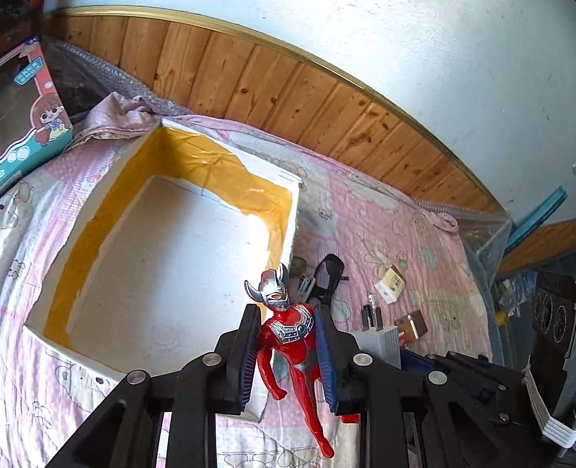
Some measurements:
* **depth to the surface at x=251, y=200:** 39.9 centimetres
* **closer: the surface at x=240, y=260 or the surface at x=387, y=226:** the surface at x=240, y=260
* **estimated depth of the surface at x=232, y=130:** 51.8 centimetres
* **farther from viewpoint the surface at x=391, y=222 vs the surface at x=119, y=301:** the surface at x=391, y=222
